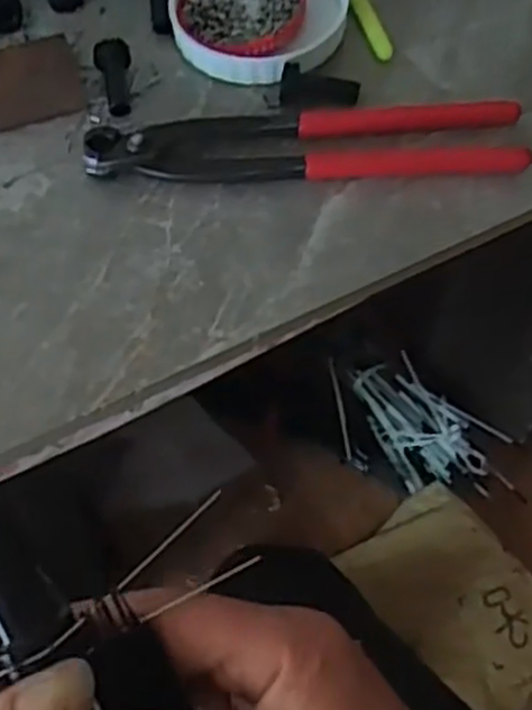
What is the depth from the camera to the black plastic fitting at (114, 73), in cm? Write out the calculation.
Edges: (107, 38), (126, 115)
True span across the line of sight ≈ 3.9 cm
Span in the image = √((126 − 107)² + (115 − 38)²) = 79 px
Focal length ≈ 860 px
Distance from the camera = focal length × true span ÷ span in the image = 860 × 3.9 ÷ 79 = 42.5 cm
